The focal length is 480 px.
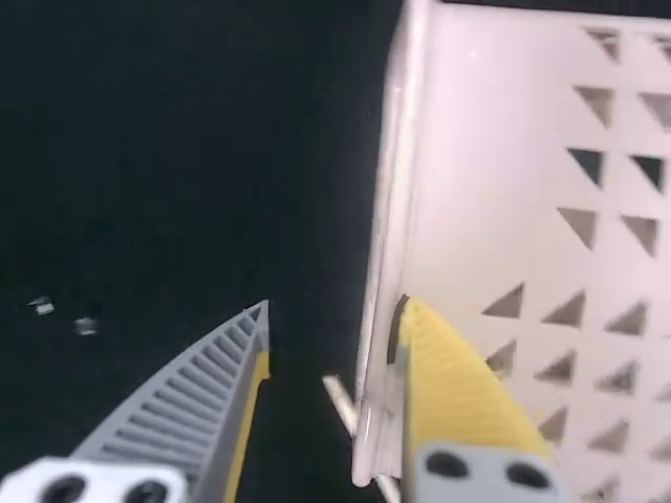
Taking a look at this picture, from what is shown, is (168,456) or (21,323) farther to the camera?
(21,323)

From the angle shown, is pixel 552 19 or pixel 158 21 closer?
pixel 552 19

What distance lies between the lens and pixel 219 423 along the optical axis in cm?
8.7

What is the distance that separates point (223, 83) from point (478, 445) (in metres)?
0.136

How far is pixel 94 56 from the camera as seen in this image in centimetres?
16.2

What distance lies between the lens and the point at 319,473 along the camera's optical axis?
184 millimetres

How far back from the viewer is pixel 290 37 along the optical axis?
6.42 inches

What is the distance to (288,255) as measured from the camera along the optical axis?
17.2cm

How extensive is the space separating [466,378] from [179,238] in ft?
0.368

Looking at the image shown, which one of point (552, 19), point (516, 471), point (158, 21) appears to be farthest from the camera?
point (158, 21)

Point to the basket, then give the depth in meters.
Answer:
(503, 189), 0.131 meters

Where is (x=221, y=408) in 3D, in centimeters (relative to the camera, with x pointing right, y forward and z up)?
(-1.9, 9.2, -3.1)

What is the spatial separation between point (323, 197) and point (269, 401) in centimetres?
7.9

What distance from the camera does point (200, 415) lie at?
0.292 ft

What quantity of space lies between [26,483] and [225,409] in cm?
3.4

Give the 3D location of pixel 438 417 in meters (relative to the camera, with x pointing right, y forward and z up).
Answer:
(0.021, 0.087, -0.031)

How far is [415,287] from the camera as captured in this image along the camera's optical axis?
5.30 inches

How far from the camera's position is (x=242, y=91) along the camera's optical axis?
0.165m
